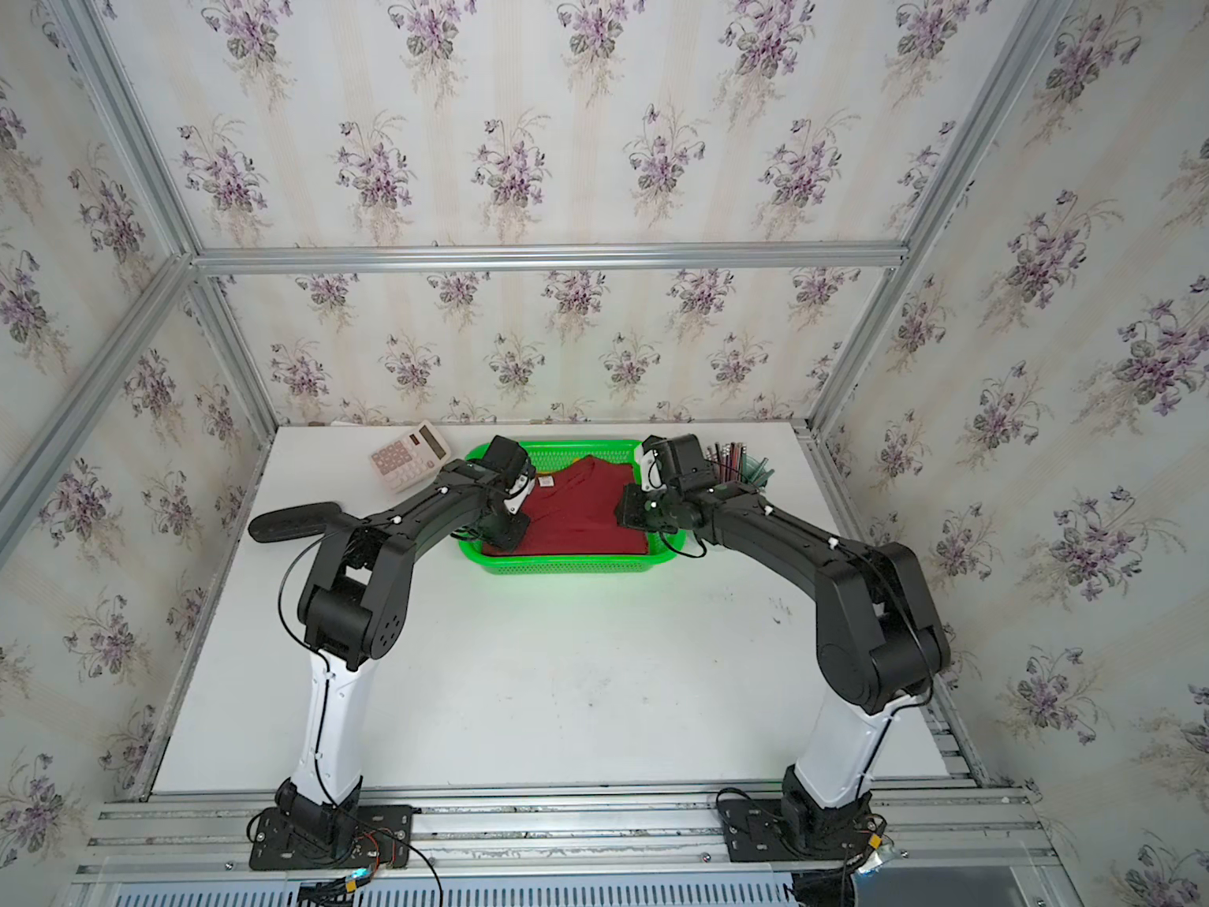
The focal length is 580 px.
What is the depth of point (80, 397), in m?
0.719
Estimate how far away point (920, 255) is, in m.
0.948
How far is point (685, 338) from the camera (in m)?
1.128
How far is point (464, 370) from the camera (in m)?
1.170
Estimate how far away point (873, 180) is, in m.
0.899
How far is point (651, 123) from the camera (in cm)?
84.5
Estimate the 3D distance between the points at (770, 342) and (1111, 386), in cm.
53.3
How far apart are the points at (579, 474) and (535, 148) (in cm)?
52.9
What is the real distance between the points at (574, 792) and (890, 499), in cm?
77.8
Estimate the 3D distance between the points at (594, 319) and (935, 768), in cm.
88.8
